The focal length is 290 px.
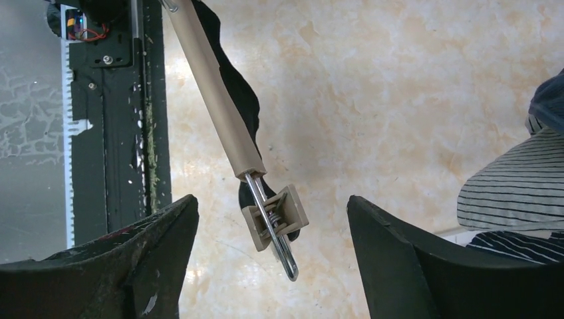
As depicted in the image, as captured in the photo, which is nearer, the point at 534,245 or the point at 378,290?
the point at 378,290

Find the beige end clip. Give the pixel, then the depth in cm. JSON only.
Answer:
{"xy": [276, 218], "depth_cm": 13.8}

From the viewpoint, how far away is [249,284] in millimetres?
449

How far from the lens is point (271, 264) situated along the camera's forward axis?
451mm

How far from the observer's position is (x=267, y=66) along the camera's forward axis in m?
0.47

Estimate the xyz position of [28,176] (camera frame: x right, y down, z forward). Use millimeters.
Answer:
(-407, 24, 457)

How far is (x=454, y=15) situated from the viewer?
1.567 feet

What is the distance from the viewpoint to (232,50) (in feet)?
1.56

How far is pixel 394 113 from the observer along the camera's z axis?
466mm

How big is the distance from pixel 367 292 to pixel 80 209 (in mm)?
489

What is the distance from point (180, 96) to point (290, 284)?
35.1 centimetres

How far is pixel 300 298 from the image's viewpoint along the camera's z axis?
1.466 feet

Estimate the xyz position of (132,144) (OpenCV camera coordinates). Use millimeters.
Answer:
(-243, -28, 465)

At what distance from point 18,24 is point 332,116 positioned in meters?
0.55

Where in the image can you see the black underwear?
(233, 86)

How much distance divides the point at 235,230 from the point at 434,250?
15.88 inches

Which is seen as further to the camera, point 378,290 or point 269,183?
point 269,183

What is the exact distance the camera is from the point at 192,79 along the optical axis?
18.65 inches
